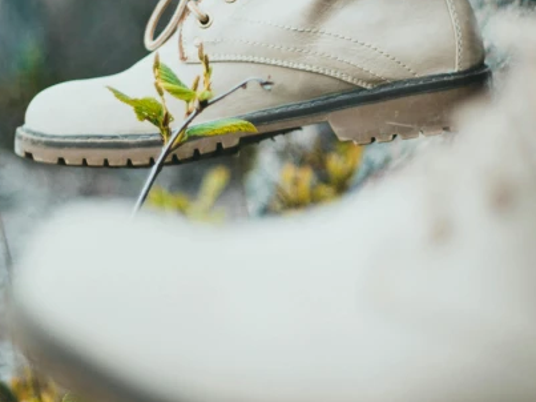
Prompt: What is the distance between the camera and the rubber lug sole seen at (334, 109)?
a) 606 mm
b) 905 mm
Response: a) 606 mm

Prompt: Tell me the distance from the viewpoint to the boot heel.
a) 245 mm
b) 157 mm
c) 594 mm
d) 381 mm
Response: c) 594 mm

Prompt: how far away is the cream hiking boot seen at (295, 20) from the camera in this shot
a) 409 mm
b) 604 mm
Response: b) 604 mm

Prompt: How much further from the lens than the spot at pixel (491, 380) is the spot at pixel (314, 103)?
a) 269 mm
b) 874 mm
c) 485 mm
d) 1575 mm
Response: a) 269 mm

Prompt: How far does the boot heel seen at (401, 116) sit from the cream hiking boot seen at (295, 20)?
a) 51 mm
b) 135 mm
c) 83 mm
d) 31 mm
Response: c) 83 mm

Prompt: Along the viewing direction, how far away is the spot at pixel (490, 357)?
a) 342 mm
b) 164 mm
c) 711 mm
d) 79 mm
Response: a) 342 mm

